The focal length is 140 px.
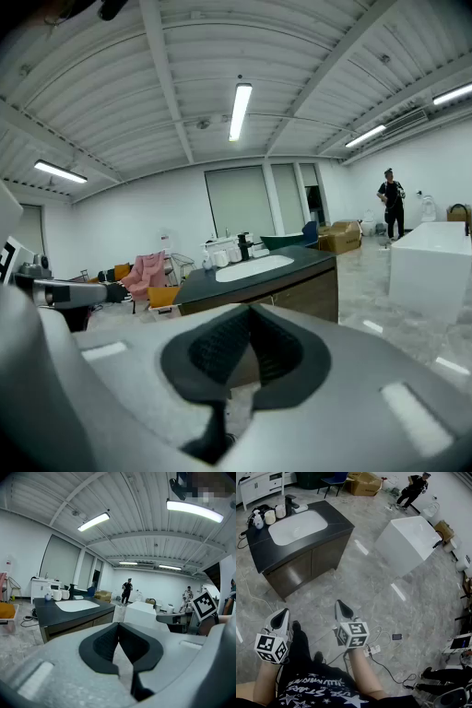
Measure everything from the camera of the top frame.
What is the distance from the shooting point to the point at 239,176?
11.798ft

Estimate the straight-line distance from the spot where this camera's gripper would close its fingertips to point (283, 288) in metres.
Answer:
0.55

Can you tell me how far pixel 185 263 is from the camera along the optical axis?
3.03 m

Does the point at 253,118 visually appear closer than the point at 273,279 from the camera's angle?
No

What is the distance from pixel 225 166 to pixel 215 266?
3.24 meters

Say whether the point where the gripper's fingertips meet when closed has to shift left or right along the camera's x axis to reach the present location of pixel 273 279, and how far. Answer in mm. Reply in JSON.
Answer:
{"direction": "right", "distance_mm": 150}

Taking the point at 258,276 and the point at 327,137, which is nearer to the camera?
the point at 258,276

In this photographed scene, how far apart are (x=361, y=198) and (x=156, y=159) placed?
6.17m

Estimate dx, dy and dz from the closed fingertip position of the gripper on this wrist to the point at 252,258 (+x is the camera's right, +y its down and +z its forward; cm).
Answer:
(11.5, 10.8, 86.1)

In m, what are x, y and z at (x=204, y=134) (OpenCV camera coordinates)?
(-0.679, -2.036, 2.408)

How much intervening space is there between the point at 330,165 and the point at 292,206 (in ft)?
7.49

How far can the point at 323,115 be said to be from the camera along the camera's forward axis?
1.96m

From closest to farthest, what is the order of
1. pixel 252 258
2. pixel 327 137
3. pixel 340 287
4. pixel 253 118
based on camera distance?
pixel 252 258, pixel 340 287, pixel 253 118, pixel 327 137

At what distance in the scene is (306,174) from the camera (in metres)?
3.90

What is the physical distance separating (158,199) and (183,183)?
720mm

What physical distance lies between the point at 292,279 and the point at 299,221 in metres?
3.65

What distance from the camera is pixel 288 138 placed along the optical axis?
2.89 metres

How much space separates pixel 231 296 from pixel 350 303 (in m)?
1.38

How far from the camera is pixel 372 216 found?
3.05 m

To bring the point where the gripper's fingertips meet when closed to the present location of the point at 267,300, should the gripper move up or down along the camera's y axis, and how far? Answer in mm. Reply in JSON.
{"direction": "down", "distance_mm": 232}

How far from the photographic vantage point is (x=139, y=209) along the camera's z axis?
3.12m

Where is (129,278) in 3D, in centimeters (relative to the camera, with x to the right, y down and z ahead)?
(-177.8, 70.1, 198.4)

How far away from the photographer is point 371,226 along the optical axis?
3052mm

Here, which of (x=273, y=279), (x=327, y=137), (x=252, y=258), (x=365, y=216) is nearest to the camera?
(x=273, y=279)

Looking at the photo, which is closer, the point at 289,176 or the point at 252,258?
the point at 252,258

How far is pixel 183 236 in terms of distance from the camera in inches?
128.52

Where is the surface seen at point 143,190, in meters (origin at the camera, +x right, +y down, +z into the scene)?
(-2.367, -1.141, 3.135)
